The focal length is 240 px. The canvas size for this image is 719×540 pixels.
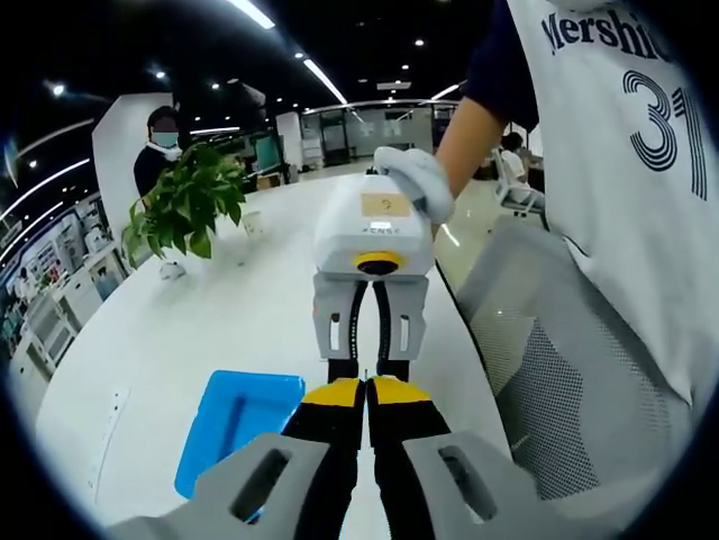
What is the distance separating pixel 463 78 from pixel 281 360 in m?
6.312

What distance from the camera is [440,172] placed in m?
0.138

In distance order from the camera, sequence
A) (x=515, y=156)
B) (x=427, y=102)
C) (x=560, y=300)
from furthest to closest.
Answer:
(x=427, y=102), (x=515, y=156), (x=560, y=300)

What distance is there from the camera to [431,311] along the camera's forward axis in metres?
0.358

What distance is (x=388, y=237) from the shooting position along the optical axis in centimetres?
12.5

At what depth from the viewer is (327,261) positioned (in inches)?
5.51

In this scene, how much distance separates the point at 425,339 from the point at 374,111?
6.441 metres

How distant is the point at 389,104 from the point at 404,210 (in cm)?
655.2

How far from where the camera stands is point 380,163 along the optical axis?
14.8 cm

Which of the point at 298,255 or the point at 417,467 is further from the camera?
the point at 298,255

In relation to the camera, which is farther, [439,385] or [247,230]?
[247,230]

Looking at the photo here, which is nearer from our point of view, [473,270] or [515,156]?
[473,270]

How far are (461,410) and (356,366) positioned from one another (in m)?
0.150

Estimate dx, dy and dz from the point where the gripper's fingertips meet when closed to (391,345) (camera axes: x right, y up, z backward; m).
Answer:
(0.017, 0.005, -0.048)

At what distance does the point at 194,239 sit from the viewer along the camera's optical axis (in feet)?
1.506

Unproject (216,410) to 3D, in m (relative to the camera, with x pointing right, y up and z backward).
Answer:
(-0.179, -0.169, -0.211)

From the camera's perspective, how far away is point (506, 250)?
0.977 feet

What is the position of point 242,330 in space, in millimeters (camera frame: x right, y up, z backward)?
(-210, -102, -365)

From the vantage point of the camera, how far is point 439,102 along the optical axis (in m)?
4.877

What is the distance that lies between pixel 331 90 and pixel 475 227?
486.7 cm

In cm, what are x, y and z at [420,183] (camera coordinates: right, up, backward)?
(3.6, 5.4, -13.7)

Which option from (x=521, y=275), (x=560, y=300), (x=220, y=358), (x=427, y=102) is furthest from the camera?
(x=427, y=102)

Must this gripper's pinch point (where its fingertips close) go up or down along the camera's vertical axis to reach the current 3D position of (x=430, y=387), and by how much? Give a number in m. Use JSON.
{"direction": "down", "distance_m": 0.078}

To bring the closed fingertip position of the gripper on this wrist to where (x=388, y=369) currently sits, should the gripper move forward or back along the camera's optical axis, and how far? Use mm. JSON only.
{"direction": "forward", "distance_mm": 44}

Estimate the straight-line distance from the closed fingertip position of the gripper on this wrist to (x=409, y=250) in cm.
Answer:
7.5

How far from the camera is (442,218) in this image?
145 millimetres

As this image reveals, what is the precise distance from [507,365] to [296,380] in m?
0.274
